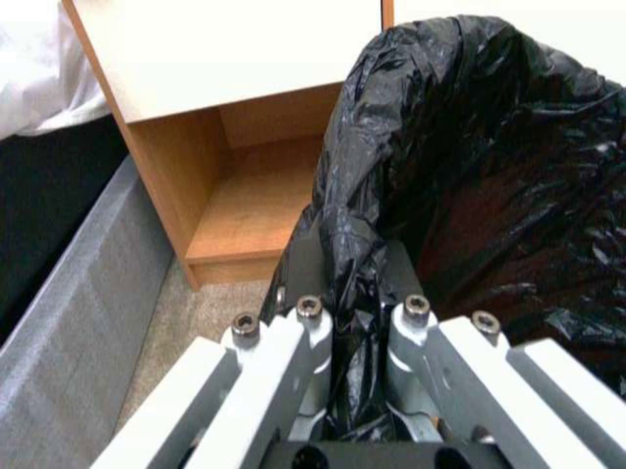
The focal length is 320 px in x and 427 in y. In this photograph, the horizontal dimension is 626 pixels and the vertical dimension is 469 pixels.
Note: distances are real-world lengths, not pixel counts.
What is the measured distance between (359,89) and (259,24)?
0.279m

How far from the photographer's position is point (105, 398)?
452mm

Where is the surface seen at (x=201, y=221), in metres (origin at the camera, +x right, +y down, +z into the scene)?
(-0.221, -0.023, 0.640)

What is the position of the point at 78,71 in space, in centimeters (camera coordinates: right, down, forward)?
(-33.9, -18.1, 45.8)

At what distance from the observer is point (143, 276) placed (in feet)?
1.862

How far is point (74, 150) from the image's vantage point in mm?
482

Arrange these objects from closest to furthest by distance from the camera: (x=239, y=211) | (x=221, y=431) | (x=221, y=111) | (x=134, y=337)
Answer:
(x=221, y=431) → (x=134, y=337) → (x=239, y=211) → (x=221, y=111)

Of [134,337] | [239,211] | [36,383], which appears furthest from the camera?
[239,211]

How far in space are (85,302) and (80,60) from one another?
0.263 meters

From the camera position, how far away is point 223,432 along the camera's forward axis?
0.062m

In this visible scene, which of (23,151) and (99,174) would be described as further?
(99,174)

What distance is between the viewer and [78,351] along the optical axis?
1.363 ft

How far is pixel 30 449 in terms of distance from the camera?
1.133 ft

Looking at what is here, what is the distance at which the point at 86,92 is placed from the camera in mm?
472

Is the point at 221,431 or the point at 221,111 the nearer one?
the point at 221,431

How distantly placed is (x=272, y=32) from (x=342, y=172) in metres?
0.304

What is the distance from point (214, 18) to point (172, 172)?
0.819 feet

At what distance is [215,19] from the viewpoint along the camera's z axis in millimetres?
375

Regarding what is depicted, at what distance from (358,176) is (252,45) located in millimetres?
319

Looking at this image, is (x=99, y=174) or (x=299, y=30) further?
(x=99, y=174)

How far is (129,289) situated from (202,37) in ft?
1.092

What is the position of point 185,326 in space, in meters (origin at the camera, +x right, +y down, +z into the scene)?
(-0.225, 0.121, 0.569)

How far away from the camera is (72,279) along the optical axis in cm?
43.2
